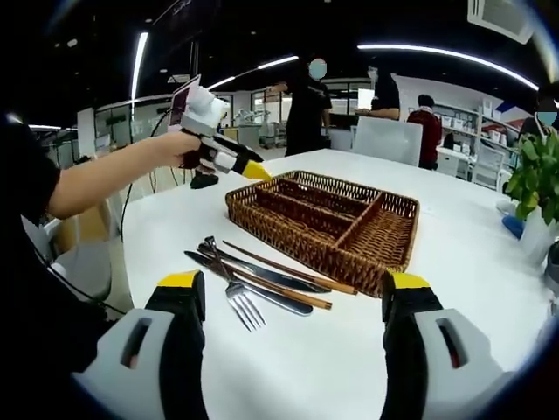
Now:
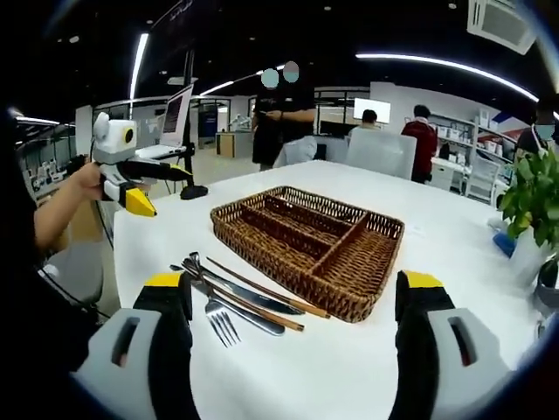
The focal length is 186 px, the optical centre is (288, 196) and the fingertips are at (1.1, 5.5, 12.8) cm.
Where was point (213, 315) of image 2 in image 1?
[235, 298]
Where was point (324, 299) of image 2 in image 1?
[350, 275]
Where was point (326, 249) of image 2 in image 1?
[347, 226]
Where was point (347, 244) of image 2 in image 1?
[365, 222]
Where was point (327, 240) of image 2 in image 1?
[346, 217]
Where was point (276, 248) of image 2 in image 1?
[295, 228]
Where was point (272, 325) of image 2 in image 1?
[298, 305]
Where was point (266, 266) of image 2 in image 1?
[287, 246]
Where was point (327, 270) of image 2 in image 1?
[348, 247]
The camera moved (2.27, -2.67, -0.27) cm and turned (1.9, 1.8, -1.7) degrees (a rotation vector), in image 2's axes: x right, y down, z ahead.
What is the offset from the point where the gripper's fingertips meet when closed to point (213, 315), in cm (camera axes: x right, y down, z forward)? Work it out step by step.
Match in image 1: (235, 298)
Lens distortion: too large to triangulate
Depth ≈ 19.4 cm
Right of the camera ≈ -9.9 cm
Down from the camera ≈ 15.7 cm
Offset = (right, down, depth) − fingertips = (-9.9, 15.7, 19.4) − (1.1, 5.5, 12.8) = (-11.0, 10.2, 6.6) cm
Would closing now pinch that exact spot? no
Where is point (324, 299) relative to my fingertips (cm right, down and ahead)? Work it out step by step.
Match in image 1: (350, 275)
Lens distortion: too large to triangulate
Depth ≈ 21.5 cm
Right of the camera ≈ 4.8 cm
Down from the camera ≈ 13.6 cm
Offset = (right, down, depth) − fingertips = (4.8, 13.6, 21.5) − (1.1, 5.5, 12.8) = (3.7, 8.1, 8.7) cm
Would closing now pinch that exact spot? no
